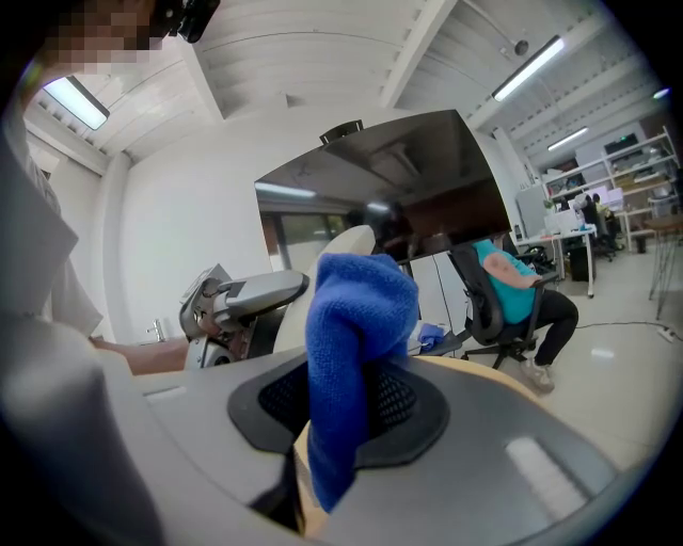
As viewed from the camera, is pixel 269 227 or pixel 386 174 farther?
pixel 269 227

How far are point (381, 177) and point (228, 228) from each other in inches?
44.35

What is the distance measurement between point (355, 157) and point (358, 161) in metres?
0.027

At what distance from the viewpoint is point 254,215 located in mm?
1105

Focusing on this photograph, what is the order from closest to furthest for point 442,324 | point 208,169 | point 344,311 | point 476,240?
point 344,311 → point 476,240 → point 442,324 → point 208,169

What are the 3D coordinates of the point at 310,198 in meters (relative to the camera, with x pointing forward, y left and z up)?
(0.754, 0.161, 0.343)

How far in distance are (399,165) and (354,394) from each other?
32.44 inches

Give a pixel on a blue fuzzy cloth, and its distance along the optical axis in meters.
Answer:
(359,315), 0.076 meters

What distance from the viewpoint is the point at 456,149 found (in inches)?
22.29

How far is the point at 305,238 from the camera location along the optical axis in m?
0.773

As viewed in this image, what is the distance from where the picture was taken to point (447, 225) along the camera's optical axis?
2.024 ft

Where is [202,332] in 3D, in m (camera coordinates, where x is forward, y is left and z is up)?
(0.120, 0.135, -0.062)

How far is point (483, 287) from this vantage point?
29.16 inches

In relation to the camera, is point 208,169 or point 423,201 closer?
point 423,201

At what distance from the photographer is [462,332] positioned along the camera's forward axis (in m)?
1.225

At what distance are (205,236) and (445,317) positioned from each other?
6.915 feet

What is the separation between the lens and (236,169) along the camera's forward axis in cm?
109.2

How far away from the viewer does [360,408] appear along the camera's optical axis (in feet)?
0.262
